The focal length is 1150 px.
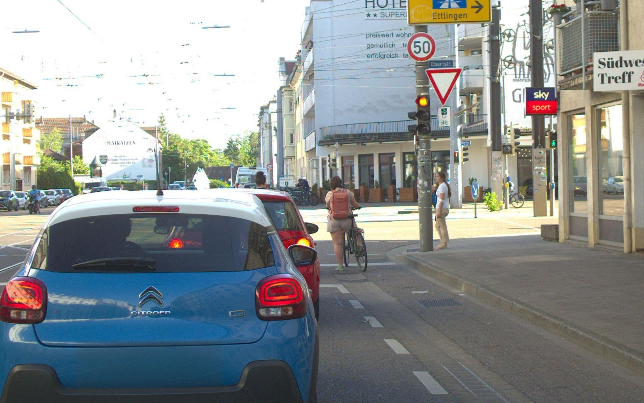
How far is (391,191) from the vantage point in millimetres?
67546

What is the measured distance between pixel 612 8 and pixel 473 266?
487cm

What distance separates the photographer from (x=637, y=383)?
864 cm

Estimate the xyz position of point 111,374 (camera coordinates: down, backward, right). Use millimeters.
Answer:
(842, -5519, -1000)

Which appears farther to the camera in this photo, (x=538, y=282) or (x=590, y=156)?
(x=590, y=156)

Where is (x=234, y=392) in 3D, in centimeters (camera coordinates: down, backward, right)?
(94, -558, -42)

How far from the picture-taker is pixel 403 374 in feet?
30.5

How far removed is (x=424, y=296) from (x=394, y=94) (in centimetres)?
5905

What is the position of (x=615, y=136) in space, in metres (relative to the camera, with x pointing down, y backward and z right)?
(-1.11, -21.00, 5.40)

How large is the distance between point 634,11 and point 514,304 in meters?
7.48

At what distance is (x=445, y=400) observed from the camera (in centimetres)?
813

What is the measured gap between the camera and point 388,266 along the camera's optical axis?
20.9 m

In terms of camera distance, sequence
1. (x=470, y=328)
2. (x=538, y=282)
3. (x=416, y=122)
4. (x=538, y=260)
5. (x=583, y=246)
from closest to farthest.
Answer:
(x=470, y=328) → (x=538, y=282) → (x=538, y=260) → (x=583, y=246) → (x=416, y=122)

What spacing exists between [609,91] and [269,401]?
43.7ft

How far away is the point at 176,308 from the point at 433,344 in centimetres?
592

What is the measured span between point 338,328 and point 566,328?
98.2 inches

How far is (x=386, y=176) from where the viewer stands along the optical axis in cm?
7233

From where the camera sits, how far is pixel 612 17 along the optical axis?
68.1 feet

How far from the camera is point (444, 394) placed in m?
8.43

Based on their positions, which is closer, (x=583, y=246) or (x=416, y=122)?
(x=583, y=246)

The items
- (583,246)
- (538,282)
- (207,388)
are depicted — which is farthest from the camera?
(583,246)

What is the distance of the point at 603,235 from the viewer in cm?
2108

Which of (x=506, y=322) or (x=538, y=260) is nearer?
(x=506, y=322)
